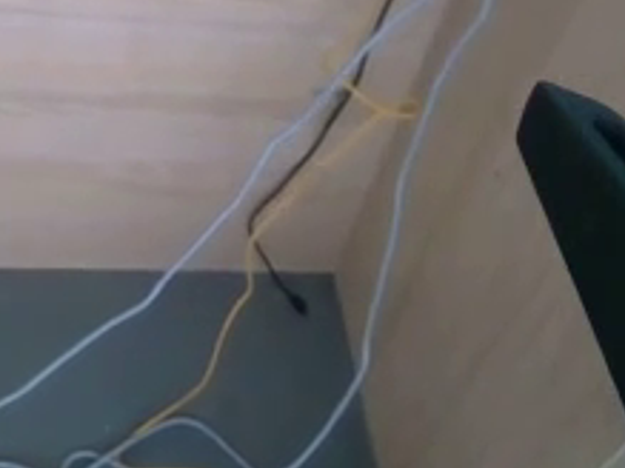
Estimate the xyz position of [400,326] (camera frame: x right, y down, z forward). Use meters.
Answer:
(0.089, 0.103, 1.146)

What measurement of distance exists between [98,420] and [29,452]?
88mm

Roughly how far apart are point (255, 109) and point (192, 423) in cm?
37.7

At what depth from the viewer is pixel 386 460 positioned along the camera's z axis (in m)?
1.19

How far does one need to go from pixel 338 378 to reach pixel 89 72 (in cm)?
49.8

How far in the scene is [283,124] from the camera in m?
1.13

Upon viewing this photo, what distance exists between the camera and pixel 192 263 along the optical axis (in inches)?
50.73

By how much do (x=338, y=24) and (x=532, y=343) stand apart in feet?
1.20

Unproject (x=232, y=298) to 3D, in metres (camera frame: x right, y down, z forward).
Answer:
(-0.108, 0.085, 1.284)

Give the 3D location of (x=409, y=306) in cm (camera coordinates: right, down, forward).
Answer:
(9.7, 7.9, 112.9)

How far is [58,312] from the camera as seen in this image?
121.1 centimetres

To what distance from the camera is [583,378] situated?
83.5 centimetres

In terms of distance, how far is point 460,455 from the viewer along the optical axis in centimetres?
102.0

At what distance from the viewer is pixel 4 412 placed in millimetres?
1121

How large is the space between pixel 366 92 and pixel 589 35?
0.32m

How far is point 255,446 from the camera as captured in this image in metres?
1.18

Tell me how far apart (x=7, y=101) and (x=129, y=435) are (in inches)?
16.33

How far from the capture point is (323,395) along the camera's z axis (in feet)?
4.08
